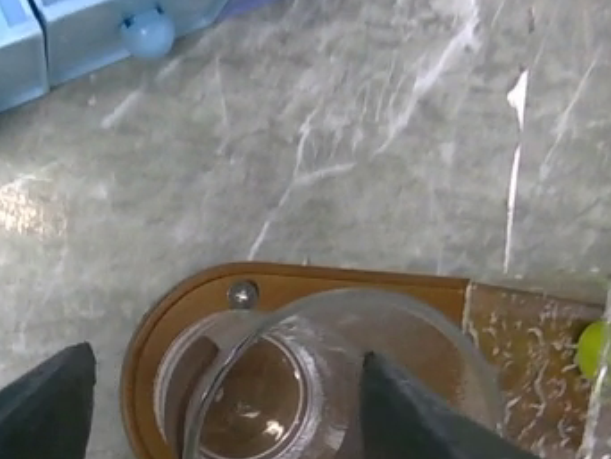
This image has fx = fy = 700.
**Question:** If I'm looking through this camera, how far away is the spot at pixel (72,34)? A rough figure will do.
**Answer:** The camera is 223 millimeters from the spot at pixel (72,34).

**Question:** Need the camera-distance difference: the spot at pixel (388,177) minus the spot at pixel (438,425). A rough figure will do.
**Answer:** 221 millimeters more distance.

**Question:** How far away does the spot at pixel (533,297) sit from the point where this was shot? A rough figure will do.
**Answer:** The spot at pixel (533,297) sits about 308 millimeters away.

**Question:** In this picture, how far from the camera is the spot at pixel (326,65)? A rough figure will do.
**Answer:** 315 millimeters from the camera.

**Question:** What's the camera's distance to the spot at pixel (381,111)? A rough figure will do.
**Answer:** That's 323 millimeters.

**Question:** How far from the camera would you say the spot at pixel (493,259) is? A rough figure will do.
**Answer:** 338 millimeters.

